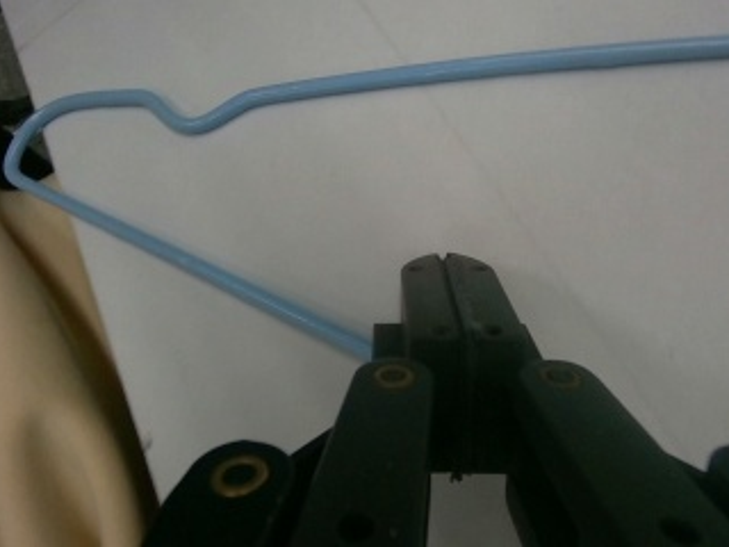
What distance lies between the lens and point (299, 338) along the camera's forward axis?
0.12m

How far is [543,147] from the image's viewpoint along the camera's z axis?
11.2cm

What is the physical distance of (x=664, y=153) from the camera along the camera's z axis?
10.3 cm

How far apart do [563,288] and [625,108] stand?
4.4cm

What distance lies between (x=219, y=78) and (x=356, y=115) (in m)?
0.05

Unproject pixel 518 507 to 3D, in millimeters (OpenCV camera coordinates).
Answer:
(22, 34, 70)

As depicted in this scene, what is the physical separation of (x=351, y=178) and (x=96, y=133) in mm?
89

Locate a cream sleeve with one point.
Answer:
(7,377)

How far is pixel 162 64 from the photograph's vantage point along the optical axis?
0.515 feet

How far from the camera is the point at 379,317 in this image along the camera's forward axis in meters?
0.12

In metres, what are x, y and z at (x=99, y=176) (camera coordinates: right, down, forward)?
(-0.080, -0.030, 0.156)

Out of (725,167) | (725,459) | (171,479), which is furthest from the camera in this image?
(171,479)

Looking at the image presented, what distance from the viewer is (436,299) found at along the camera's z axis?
84 millimetres

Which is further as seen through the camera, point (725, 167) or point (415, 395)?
point (725, 167)

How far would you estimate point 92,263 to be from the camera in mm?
150

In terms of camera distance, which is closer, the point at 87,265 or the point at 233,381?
the point at 233,381

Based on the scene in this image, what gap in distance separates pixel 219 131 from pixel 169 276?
0.04m

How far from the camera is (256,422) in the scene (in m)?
0.12
